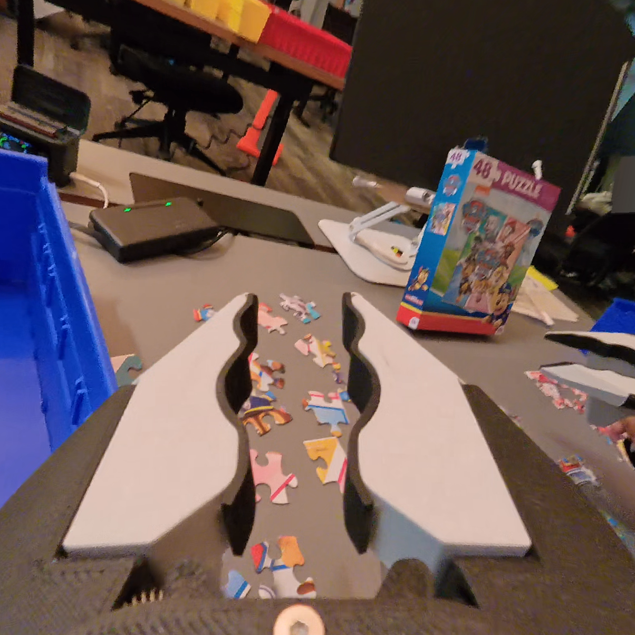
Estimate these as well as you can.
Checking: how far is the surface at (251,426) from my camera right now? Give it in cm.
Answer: 32.9 centimeters.
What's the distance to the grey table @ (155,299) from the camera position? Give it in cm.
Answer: 39.5 centimeters.
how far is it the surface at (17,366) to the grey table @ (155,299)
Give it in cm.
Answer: 13.5 centimeters.
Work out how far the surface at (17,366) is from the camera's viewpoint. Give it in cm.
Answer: 28.0 centimeters.
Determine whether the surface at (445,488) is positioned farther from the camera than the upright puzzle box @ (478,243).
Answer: Nope.
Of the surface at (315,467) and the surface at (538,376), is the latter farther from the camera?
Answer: Yep.
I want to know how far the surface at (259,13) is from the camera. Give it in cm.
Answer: 147.2 centimeters.
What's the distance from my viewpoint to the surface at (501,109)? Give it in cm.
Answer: 56.9 centimeters.
